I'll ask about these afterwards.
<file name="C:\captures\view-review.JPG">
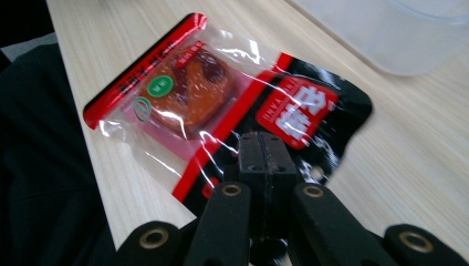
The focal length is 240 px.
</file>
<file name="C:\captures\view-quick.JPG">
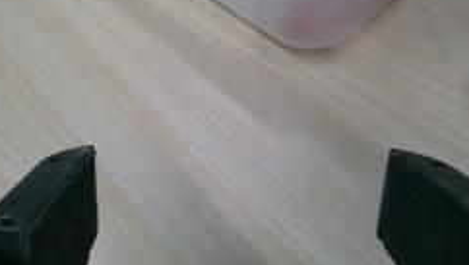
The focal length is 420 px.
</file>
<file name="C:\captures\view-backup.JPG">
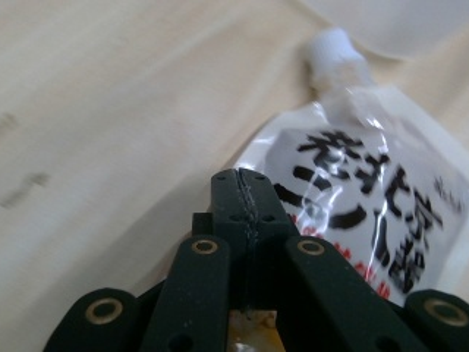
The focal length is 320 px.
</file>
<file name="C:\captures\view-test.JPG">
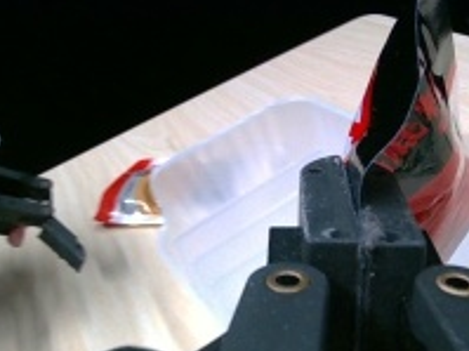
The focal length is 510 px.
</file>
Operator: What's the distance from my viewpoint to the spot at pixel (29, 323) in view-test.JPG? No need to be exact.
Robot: 41cm
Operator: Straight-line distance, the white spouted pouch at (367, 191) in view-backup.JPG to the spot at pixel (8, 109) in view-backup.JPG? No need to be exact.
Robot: 13cm
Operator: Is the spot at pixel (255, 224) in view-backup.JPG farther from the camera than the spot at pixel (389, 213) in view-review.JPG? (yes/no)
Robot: no
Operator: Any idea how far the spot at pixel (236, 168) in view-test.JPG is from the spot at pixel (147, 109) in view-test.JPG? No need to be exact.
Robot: 85cm
